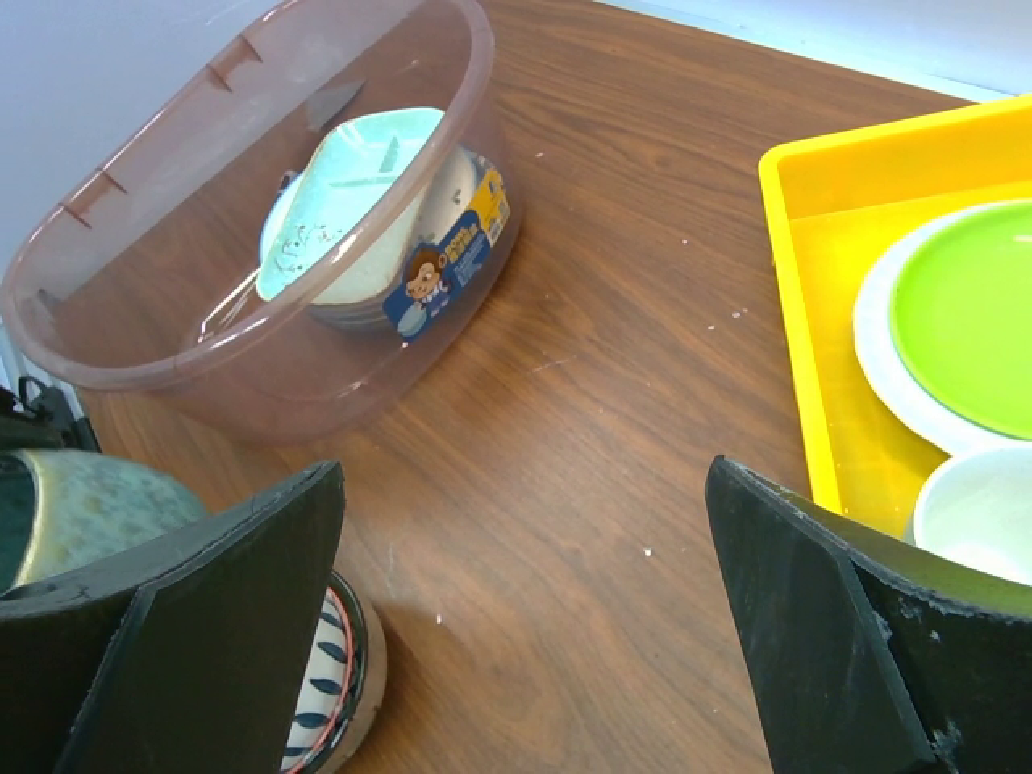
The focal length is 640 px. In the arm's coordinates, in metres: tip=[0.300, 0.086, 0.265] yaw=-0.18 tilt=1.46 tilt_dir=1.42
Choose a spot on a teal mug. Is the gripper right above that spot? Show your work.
Teal mug: pixel (76, 508)
Where the gripper would land: (672, 666)
Gap right in the picture ≈ -0.174 m
Gap up in the picture ≈ 0.021 m
Picture right, in the arm's axes = (cos(yaw), sin(yaw)) = (cos(-0.18), sin(-0.18)) = (0.984, -0.179)
Picture up, in the arm's axes = (-sin(yaw), cos(yaw)) = (0.179, 0.984)
Move = gap right × picture right + gap up × picture up = -0.174 × (0.984, -0.179) + 0.021 × (0.179, 0.984) = (-0.167, 0.052) m
New position = tip + move = (0.300, 0.086) + (-0.167, 0.052) = (0.133, 0.138) m
Length of the move = √((-0.167)² + 0.052²) = 0.175 m
Lined up (within 0.02 m)? 0.175 ≥ 0.02, so no
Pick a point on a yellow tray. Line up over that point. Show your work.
Yellow tray: pixel (850, 192)
Where the gripper would land: (672, 666)
Gap right in the picture ≈ 0.165 m
Gap up in the picture ≈ 0.293 m
Picture right, in the arm's axes = (cos(yaw), sin(yaw)) = (cos(-0.18), sin(-0.18)) = (0.984, -0.179)
Picture up, in the arm's axes = (-sin(yaw), cos(yaw)) = (0.179, 0.984)
Move = gap right × picture right + gap up × picture up = 0.165 × (0.984, -0.179) + 0.293 × (0.179, 0.984) = (0.215, 0.259) m
New position = tip + move = (0.300, 0.086) + (0.215, 0.259) = (0.515, 0.345) m
Length of the move = √(0.215² + 0.259²) = 0.337 m
Lined up before the move (within 0.02 m)? 0.337 ≥ 0.02, so no
